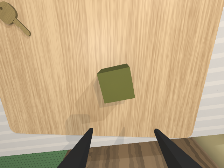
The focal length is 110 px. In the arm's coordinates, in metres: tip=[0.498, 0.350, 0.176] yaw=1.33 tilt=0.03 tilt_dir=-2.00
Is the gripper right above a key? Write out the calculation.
Key: pixel (11, 16)
Going straight down, the gripper lands at: (120, 96)
Offset right in the image ≈ -0.161 m
Offset up in the image ≈ 0.121 m
Image right, in the arm's axes = (cos(yaw), sin(yaw)) = (cos(1.33), sin(1.33)) = (0.238, 0.971)
Image up, in the arm's axes = (-sin(yaw), cos(yaw)) = (-0.971, 0.238)
Move = offset right × image right + offset up × image up = -0.161 × (0.238, 0.971) + 0.121 × (-0.971, 0.238) = (-0.156, -0.128) m
Goal = tip + move = (0.498, 0.350) + (-0.156, -0.128) = (0.342, 0.222) m
Distance to move = √((-0.156)² + (-0.128)²) = 0.202 m
Lined up (within 0.02 m)? 0.202 ≥ 0.02, so no
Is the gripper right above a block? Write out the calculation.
Block: pixel (116, 84)
Going straight down, the gripper lands at: (120, 96)
Offset right in the image ≈ -0.007 m
Offset up in the image ≈ 0.034 m
Image right, in the arm's axes = (cos(yaw), sin(yaw)) = (cos(1.33), sin(1.33)) = (0.238, 0.971)
Image up, in the arm's axes = (-sin(yaw), cos(yaw)) = (-0.971, 0.238)
Move = offset right × image right + offset up × image up = -0.007 × (0.238, 0.971) + 0.034 × (-0.971, 0.238) = (-0.035, 0.001) m
Goal = tip + move = (0.498, 0.350) + (-0.035, 0.001) = (0.463, 0.351) m
Distance to move = √((-0.035)² + 0.001²) = 0.035 m
Lined up (within 0.02 m)? 0.035 ≥ 0.02, so no
